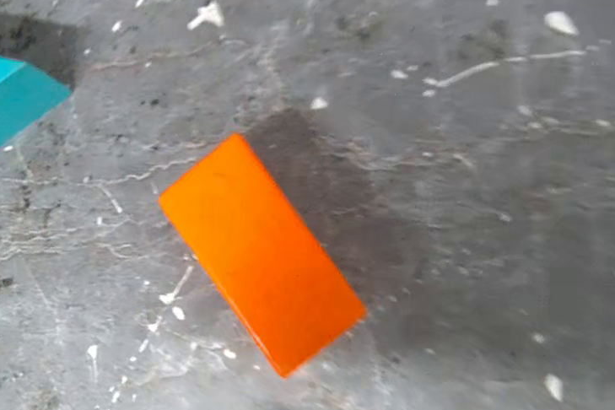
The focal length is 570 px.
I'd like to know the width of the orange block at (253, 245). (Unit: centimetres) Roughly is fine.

Around 3cm across.

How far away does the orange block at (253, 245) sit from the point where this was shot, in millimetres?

The orange block at (253, 245) sits about 158mm away.

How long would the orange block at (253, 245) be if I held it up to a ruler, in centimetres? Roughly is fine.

I'd put the orange block at (253, 245) at 6cm.

